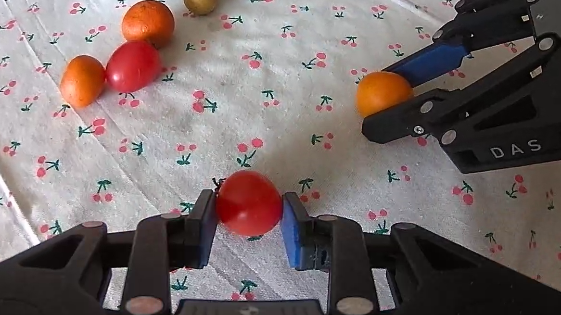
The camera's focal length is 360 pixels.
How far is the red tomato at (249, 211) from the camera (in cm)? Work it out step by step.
Physical size ≈ 2.8 cm
Edge pixels: (249, 170), (249, 237)
Apparent size = 237 - 170 = 67 px
Distance from the camera = focal length * physical size / apparent size = 360 * 2.8 / 67 = 15.0 cm
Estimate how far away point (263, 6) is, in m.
0.260
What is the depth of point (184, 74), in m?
0.221
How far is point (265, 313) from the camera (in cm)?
5.8
